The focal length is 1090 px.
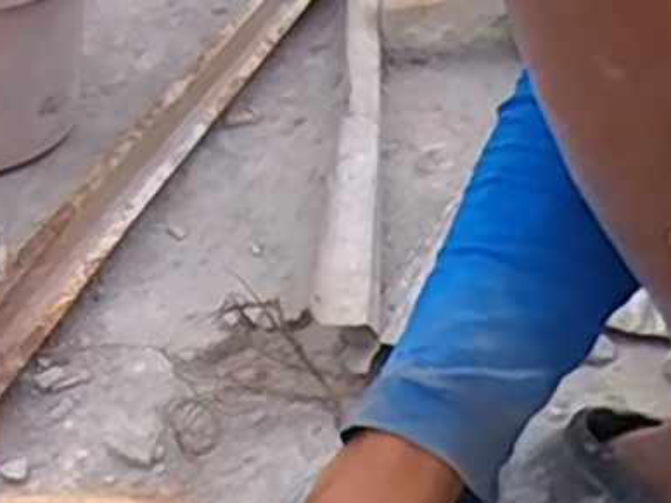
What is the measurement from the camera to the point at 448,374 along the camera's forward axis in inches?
14.90

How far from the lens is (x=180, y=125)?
0.817 meters

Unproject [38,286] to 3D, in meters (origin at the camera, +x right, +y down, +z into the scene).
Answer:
(-0.179, 0.021, 0.644)

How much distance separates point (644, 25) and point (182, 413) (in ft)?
1.246

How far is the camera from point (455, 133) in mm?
824

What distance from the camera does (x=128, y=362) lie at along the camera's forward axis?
1.993 ft

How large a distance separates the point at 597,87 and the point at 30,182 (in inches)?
22.54

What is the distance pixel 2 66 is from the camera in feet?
2.324

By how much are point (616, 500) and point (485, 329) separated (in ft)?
0.355

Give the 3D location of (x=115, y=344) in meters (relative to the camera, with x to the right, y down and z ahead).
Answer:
(-0.126, 0.053, 0.615)

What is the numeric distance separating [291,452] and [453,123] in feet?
1.145

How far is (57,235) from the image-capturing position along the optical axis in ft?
2.195

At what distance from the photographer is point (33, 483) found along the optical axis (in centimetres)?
54.0

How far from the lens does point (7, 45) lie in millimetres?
703

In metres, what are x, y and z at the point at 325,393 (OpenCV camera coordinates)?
(-0.007, 0.076, 0.596)

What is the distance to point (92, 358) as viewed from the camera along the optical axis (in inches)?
23.99

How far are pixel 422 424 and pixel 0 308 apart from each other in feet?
1.062
